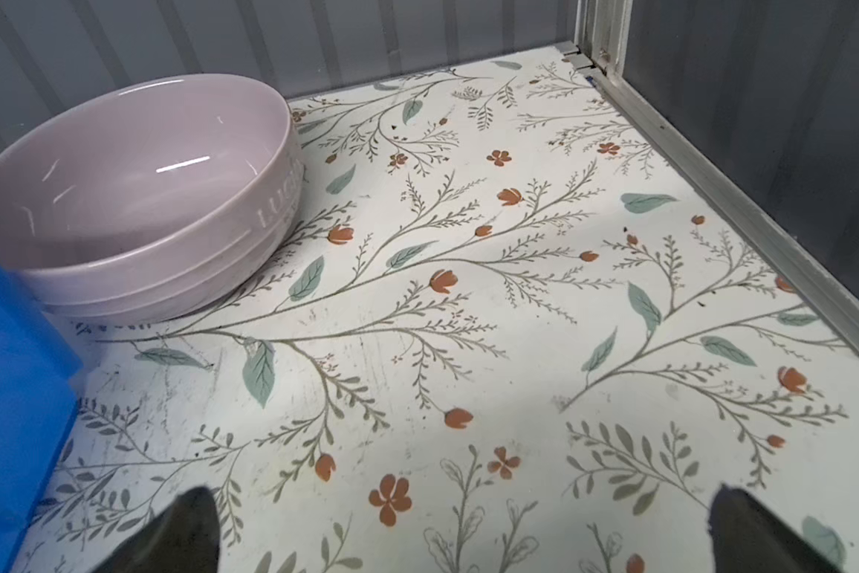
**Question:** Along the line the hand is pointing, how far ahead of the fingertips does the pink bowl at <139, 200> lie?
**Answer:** Around 0.247 m forward.

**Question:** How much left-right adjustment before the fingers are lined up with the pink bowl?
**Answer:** 0.215 m to the left to line up with the pink bowl.

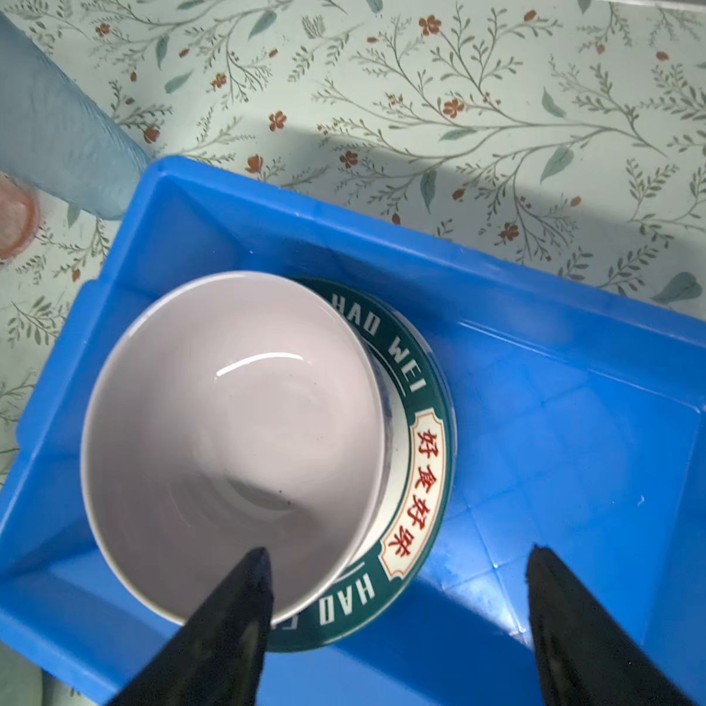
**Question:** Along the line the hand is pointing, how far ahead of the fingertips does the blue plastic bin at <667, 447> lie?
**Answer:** Around 0.129 m forward.

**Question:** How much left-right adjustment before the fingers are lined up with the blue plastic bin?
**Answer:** 0.167 m to the right to line up with the blue plastic bin.

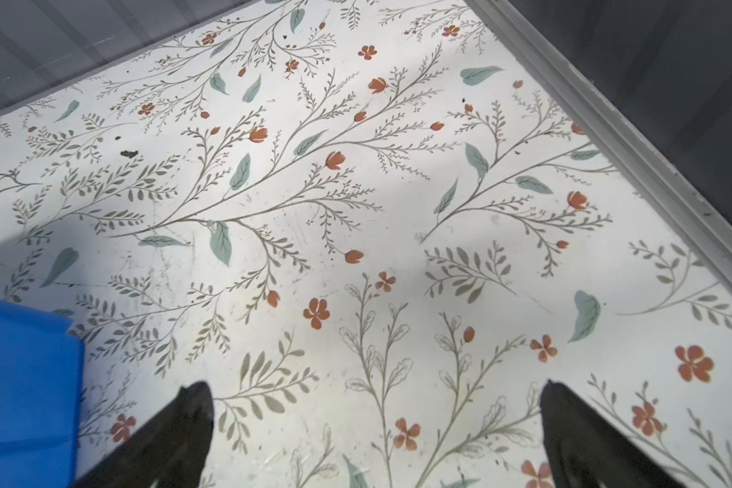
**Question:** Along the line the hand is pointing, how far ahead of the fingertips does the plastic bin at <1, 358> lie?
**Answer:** Around 0.058 m forward.

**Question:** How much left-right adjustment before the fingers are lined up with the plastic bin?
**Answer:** 0.186 m to the left to line up with the plastic bin.

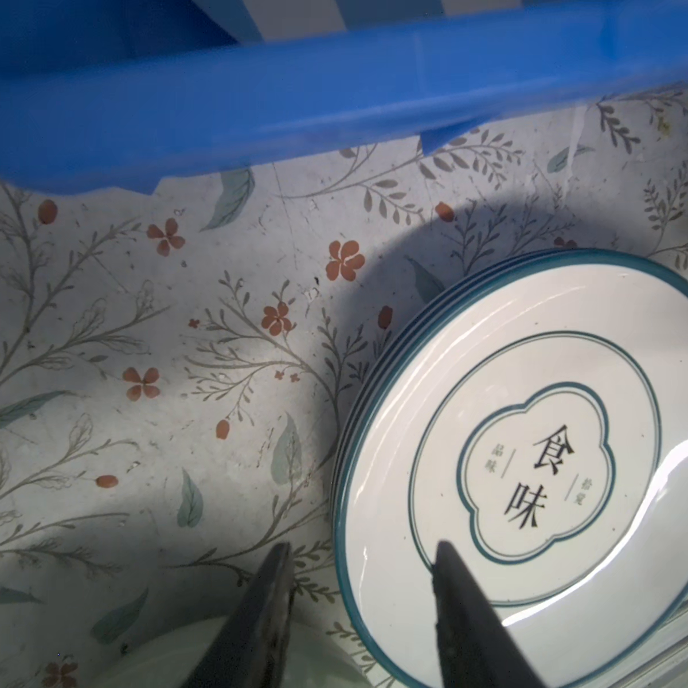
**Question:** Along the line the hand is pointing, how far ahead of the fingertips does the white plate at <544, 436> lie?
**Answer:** Around 0.082 m forward.

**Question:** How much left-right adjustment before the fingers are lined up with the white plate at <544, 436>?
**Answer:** 0.088 m to the right to line up with the white plate at <544, 436>.

